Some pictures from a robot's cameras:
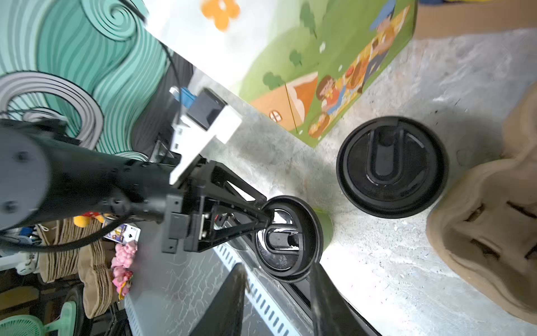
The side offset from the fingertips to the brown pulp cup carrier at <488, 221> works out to 8.4 inches right.
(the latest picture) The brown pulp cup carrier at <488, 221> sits 7.4 inches from the camera.
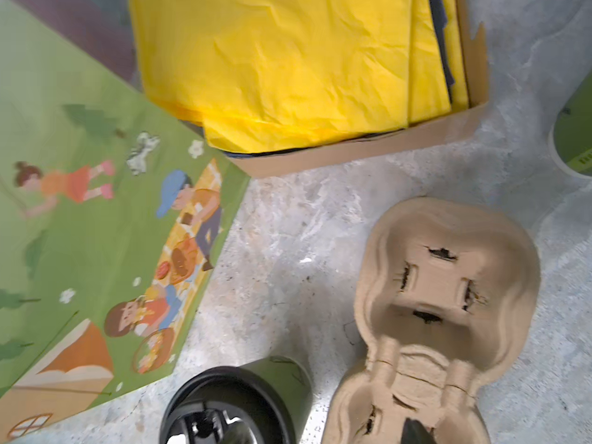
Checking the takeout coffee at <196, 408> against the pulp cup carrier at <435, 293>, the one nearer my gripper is the takeout coffee.
